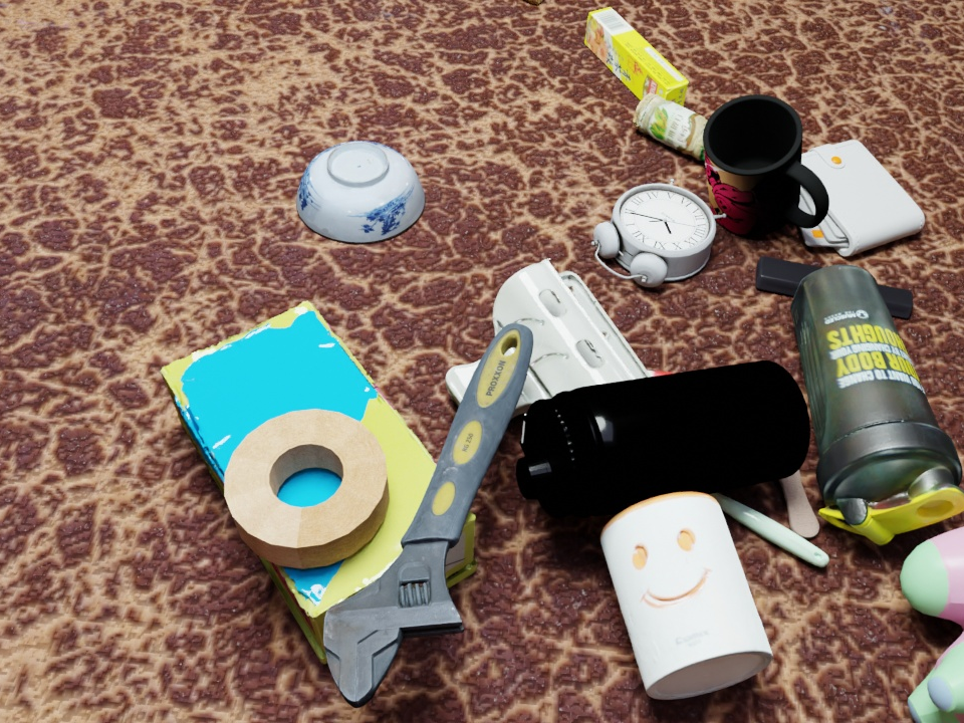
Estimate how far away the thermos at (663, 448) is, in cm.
62.1
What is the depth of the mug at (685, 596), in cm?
58.3
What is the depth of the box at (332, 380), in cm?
61.9
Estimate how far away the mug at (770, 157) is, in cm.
80.4
